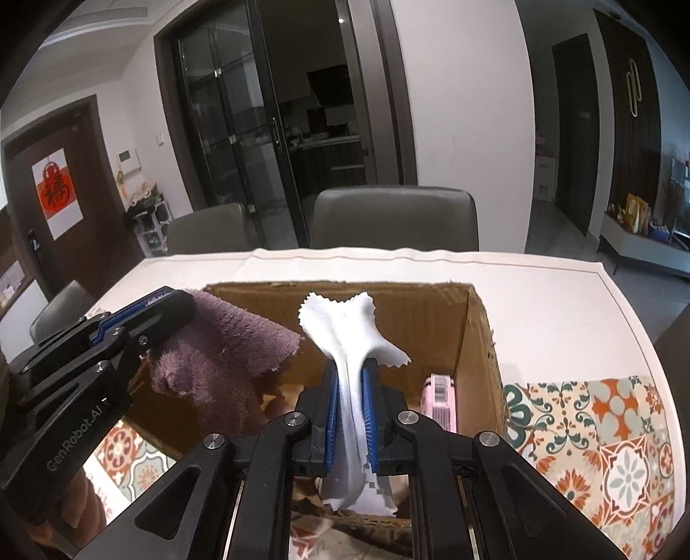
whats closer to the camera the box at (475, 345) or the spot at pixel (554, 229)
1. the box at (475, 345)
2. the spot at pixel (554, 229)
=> 1.
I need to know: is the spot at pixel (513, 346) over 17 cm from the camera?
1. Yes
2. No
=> 1.
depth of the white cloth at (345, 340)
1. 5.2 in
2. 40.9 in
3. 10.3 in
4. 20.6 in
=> 1.
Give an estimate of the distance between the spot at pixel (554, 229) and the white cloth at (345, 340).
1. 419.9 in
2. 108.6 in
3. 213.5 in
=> 2.
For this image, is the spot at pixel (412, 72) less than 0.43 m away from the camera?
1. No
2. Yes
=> 1.
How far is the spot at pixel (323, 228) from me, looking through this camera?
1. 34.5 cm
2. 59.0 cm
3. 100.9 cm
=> 2.
